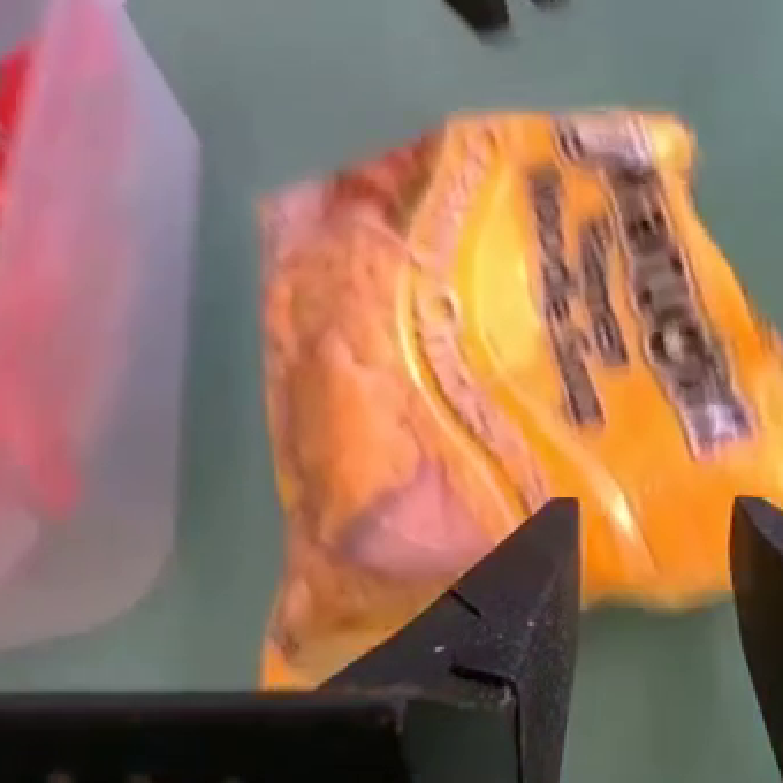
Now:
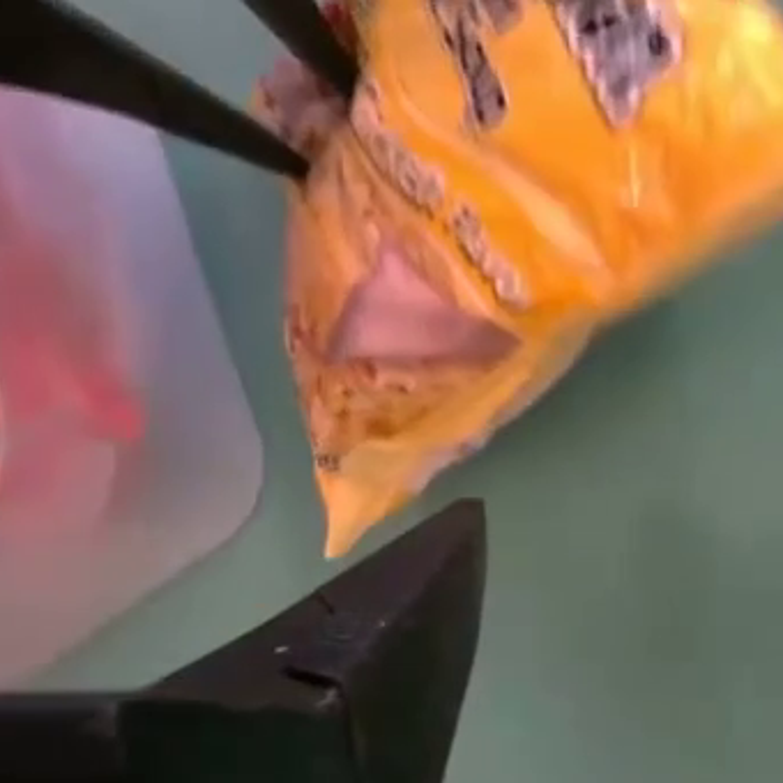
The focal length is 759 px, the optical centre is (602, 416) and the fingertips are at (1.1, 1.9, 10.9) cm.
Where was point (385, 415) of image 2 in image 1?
[364, 617]
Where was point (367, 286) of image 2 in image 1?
[398, 498]
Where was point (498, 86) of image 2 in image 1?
[598, 404]
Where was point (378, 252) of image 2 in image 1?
[417, 467]
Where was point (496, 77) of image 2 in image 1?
[596, 396]
